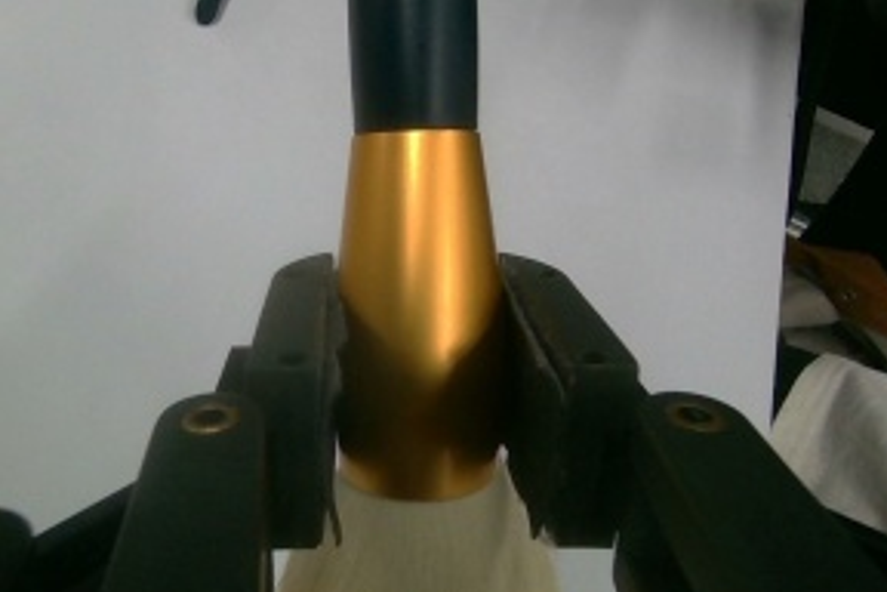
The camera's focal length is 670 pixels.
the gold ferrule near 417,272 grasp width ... 0.7 inches
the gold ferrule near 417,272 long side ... 1.6 inches
